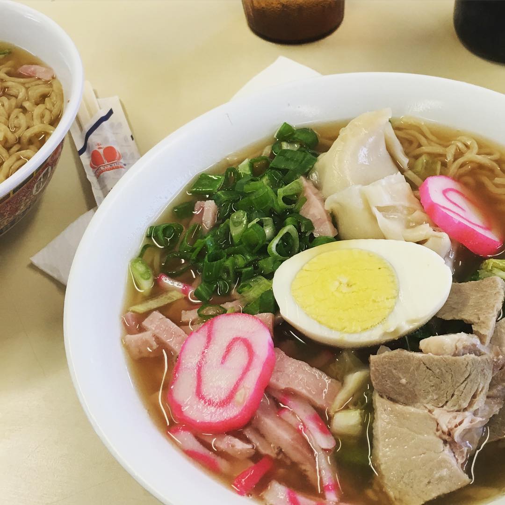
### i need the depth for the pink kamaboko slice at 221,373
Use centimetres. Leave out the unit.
22

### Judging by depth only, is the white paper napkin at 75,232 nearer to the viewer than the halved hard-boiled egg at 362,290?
Nope.

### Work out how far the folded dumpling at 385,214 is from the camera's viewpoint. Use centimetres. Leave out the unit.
26

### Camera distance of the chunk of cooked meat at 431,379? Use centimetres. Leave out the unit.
21

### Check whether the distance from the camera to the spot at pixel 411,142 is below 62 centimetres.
Yep.

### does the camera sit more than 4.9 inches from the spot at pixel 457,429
Yep.

